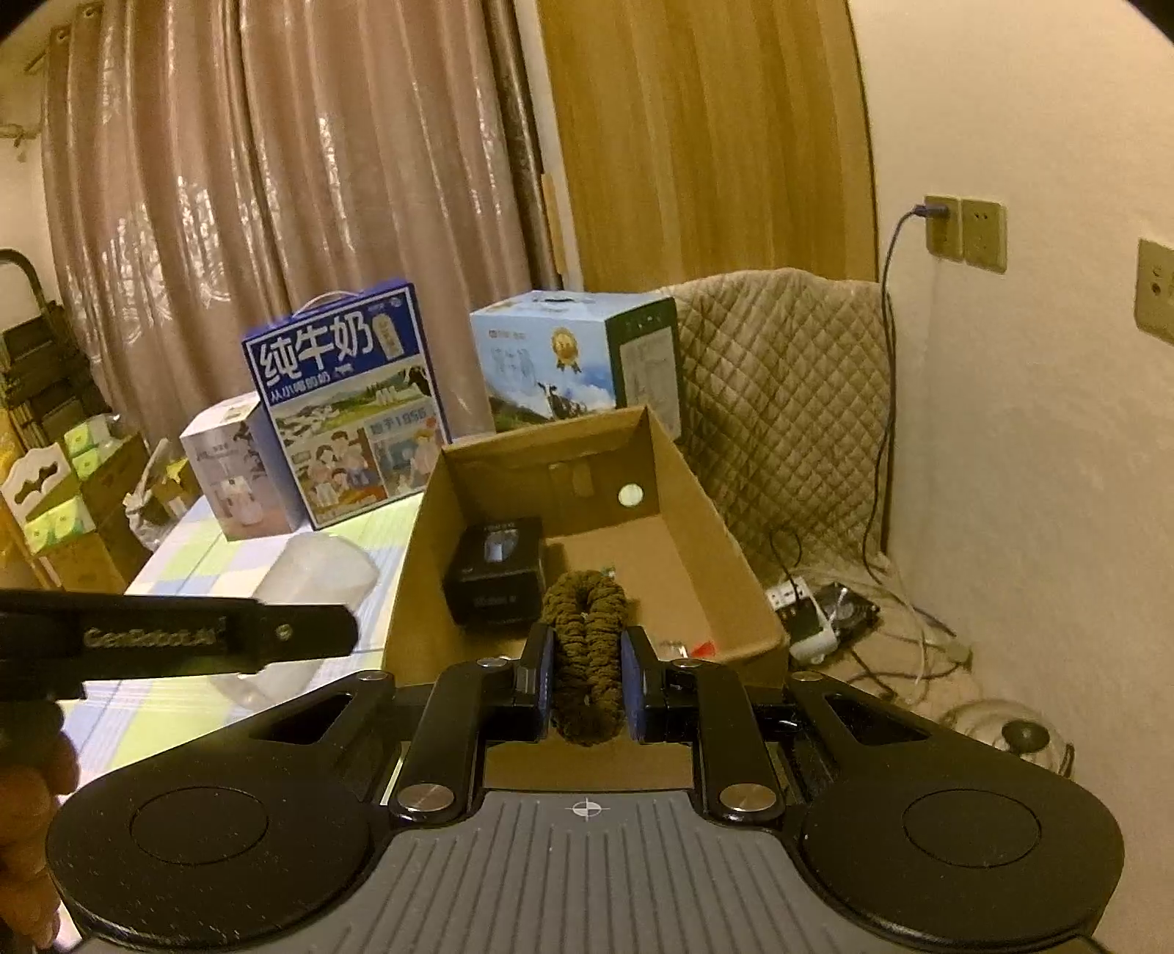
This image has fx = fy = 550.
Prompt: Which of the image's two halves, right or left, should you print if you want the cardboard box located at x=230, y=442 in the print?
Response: left

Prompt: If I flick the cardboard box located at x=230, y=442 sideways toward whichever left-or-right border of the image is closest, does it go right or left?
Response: left

